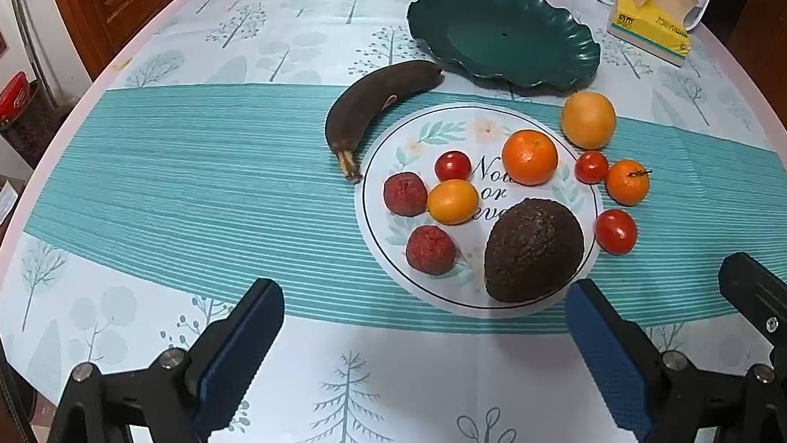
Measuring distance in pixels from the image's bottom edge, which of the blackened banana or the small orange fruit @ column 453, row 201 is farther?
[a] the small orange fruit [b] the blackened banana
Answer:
[b] the blackened banana
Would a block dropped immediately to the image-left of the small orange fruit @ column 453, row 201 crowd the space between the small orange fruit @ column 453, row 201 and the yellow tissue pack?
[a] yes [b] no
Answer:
[b] no
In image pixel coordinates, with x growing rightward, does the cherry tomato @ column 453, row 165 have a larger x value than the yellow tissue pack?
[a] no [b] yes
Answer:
[a] no
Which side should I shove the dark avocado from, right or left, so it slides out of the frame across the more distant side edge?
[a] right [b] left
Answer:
[a] right
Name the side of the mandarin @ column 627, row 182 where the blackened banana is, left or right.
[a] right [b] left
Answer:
[b] left
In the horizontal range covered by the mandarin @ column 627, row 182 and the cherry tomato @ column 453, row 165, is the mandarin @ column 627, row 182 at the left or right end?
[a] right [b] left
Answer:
[a] right
